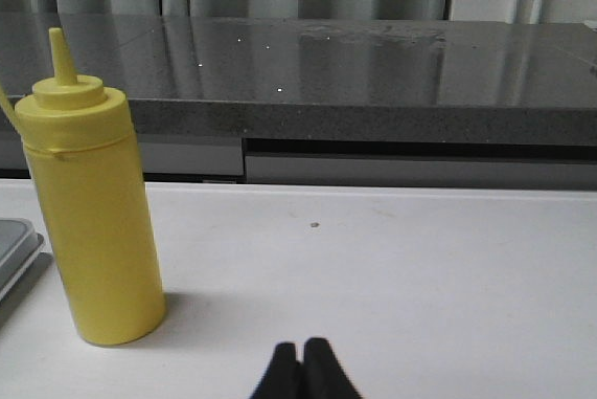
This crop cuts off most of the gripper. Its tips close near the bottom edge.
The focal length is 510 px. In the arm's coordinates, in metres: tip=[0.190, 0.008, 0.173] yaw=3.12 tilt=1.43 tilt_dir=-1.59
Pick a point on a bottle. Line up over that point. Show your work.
Bottle: pixel (95, 230)
Spot straight below the gripper: below the image
Error right in the image ≈ -0.127 m
Error up in the image ≈ 0.183 m
Image right, in the arm's axes = (cos(yaw), sin(yaw)) = (cos(3.12), sin(3.12)) = (-1.000, 0.022)
Image up, in the arm's axes = (-sin(yaw), cos(yaw)) = (-0.022, -1.000)
Move = error right * image right + error up * image up = -0.127 * (-1.000, 0.022) + 0.183 * (-0.022, -1.000) = (0.123, -0.186) m
Goal = tip + move = (0.190, 0.008) + (0.123, -0.186) = (0.313, -0.178) m
Distance to move = sqrt(0.123^2 + (-0.186)^2) = 0.223 m
Lined up before the move (within 0.02 m)? 0.223 >= 0.02, so no
